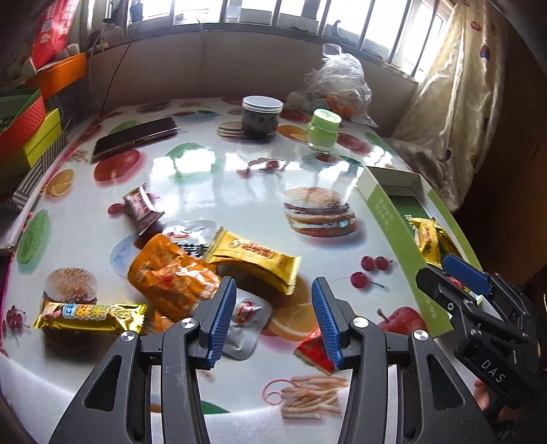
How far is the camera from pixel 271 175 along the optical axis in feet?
0.91

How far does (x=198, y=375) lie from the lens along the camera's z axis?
0.404ft

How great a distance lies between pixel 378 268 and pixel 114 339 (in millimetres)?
271

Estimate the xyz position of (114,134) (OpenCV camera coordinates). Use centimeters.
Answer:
(-29.7, -18.0, 28.4)

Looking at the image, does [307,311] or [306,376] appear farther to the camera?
[307,311]

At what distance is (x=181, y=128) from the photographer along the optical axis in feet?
1.09

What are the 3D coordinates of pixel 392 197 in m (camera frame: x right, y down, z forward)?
(0.193, -0.051, 0.295)

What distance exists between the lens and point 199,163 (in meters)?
0.27

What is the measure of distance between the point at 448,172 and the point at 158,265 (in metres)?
0.81

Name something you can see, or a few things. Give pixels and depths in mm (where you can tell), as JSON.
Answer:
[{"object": "yellow packet", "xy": [253, 256], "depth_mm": 171}, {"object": "silver sachet", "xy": [244, 324], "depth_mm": 150}, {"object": "gold bar", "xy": [92, 316]}, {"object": "orange packet", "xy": [171, 277], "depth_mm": 150}, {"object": "red packet", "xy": [315, 352], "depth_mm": 147}, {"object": "small brown packet", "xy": [140, 205], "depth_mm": 188}]

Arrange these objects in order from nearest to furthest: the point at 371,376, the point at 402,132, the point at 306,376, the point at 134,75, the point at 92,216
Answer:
the point at 371,376
the point at 306,376
the point at 92,216
the point at 134,75
the point at 402,132

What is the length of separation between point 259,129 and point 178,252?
26.5 cm

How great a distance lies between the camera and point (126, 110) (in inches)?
14.99

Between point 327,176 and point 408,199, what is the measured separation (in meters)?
0.16

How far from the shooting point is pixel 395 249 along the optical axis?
0.23 m

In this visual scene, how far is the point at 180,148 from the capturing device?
288 millimetres

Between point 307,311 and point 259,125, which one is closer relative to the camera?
point 307,311

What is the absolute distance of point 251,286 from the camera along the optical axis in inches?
6.97
